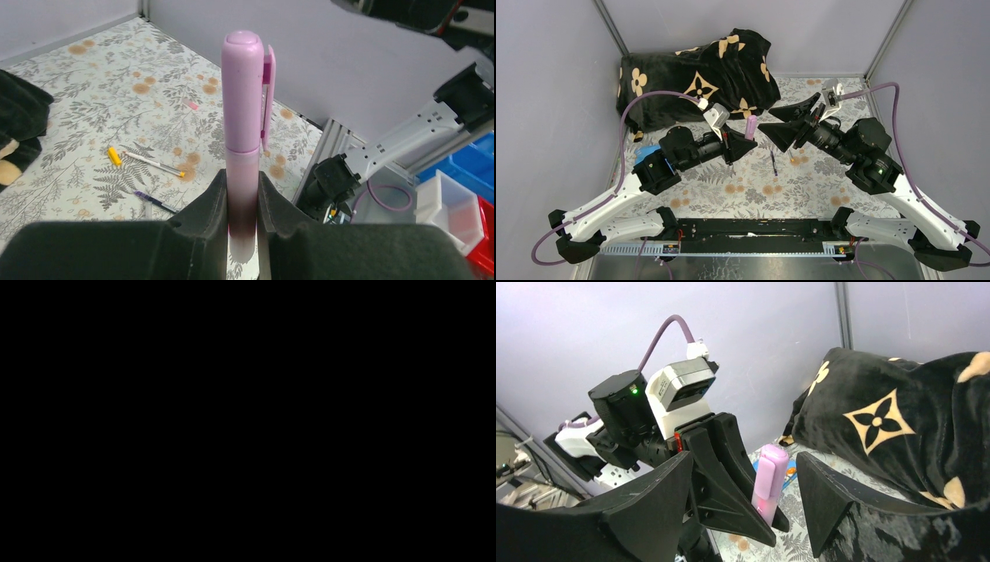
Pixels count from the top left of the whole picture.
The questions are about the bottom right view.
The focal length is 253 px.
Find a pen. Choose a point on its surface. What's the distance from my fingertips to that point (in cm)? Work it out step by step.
Where the fingertips would meet: at (744, 456), depth ≈ 14.9 cm
Pen: at (770, 480), depth ≈ 19.4 cm
Ahead = object depth - fingertip depth = 19.4 - 14.9 = 4.5 cm
Right of the fingertips ≈ 2.0 cm
Down from the fingertips ≈ 2.4 cm
Distance = √(ahead² + right² + down²) = √(4.5² + 2.0² + 2.4²) = 5.5 cm
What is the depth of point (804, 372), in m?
0.91
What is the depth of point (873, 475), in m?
0.66
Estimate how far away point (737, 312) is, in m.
0.73
